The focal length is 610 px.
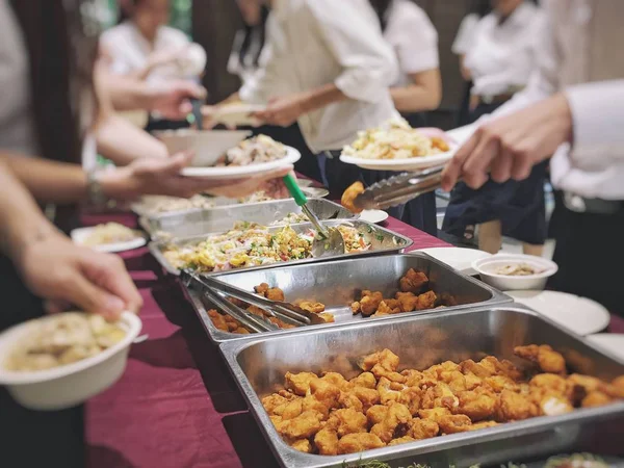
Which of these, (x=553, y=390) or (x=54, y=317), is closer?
(x=54, y=317)

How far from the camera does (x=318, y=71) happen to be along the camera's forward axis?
1923 mm

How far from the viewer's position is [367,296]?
1.61 m

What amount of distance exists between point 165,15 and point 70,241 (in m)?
0.34

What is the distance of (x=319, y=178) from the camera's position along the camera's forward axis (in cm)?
144

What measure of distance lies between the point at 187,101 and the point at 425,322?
699 millimetres

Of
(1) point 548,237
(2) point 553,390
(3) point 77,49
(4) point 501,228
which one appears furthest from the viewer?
(4) point 501,228

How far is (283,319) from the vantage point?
4.60 feet

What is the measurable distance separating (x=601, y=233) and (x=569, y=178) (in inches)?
4.7

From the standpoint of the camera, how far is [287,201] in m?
1.32

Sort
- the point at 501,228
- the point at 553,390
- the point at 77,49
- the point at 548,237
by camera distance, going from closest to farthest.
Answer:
the point at 77,49, the point at 553,390, the point at 548,237, the point at 501,228

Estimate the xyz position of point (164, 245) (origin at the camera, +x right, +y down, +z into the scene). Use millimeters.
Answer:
(-369, 30, 1517)

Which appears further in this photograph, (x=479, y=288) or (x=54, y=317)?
(x=479, y=288)

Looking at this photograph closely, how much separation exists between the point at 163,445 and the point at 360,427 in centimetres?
36

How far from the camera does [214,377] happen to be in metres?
1.27

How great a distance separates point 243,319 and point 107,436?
0.54 metres

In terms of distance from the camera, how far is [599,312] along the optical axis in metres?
1.02

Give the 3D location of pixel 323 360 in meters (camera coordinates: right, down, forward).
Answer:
(0.03, 0.27, 1.31)

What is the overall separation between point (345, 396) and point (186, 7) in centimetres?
78

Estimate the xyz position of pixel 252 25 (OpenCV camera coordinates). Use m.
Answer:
(-0.13, -0.44, 1.27)

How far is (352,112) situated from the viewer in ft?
6.98

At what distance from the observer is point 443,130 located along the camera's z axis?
1.93 m

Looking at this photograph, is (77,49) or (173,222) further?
(173,222)
